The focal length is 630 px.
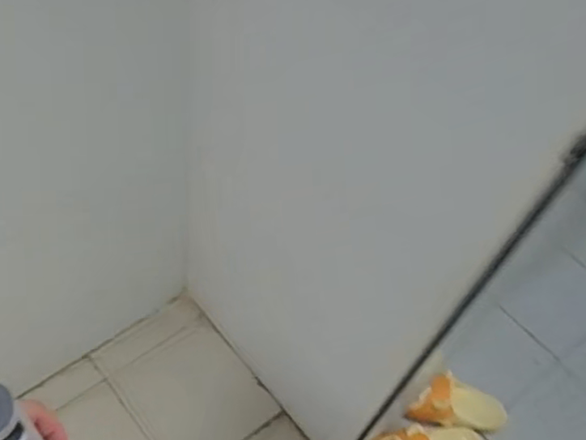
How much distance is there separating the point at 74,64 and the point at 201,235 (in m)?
0.430

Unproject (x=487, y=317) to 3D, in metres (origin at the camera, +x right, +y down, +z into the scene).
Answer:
(0.459, 0.234, 1.552)

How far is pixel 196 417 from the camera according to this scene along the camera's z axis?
1.318m

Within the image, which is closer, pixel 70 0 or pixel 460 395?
pixel 70 0

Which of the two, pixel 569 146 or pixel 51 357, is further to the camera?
pixel 51 357

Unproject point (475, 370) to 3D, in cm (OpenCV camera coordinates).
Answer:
(44.5, 37.3, 158.9)

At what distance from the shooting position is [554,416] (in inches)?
59.73

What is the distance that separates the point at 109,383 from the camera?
1.335 metres

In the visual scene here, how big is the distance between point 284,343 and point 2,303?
586mm

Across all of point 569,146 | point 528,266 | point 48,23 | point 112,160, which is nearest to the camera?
point 569,146

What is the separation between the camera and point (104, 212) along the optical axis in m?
1.357

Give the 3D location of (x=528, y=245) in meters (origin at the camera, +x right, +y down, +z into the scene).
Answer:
(0.517, 0.058, 1.462)

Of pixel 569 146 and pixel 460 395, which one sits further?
pixel 460 395

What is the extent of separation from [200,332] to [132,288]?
18.8 centimetres

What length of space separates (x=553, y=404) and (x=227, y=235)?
883 millimetres

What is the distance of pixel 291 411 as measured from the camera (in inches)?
51.87

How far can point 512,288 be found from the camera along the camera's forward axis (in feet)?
4.976

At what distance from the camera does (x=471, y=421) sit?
4.561ft

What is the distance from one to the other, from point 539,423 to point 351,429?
2.039 feet

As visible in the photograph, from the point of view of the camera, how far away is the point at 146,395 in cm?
132.8

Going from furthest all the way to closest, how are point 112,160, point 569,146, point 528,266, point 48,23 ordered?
point 528,266 > point 112,160 > point 48,23 > point 569,146

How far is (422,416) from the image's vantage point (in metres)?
1.338

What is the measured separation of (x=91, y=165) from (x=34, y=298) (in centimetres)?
31.2
